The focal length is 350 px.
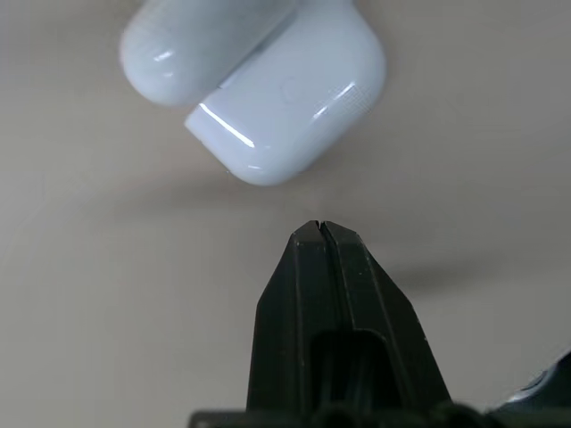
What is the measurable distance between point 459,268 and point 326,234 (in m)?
0.047

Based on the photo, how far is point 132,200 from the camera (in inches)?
3.89

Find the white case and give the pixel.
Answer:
(286, 98)

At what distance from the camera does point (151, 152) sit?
0.095 meters

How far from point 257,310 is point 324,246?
0.080 ft

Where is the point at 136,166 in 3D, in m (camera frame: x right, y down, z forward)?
(-0.042, -0.013, 0.096)

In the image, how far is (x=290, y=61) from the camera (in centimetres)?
7.6

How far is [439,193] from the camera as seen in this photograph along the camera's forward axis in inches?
4.07

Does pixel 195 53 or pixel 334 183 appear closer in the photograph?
pixel 195 53

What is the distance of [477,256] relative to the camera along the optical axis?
0.355 feet

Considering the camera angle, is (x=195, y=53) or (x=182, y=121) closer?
(x=195, y=53)

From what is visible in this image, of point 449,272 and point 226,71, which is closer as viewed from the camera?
point 226,71

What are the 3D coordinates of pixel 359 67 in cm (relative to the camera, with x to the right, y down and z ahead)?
(1.6, -3.3, 7.8)

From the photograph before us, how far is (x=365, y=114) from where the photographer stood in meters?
0.085

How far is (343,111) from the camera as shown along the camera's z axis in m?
0.079

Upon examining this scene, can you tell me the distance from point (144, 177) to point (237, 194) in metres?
0.026

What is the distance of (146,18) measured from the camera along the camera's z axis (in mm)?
65
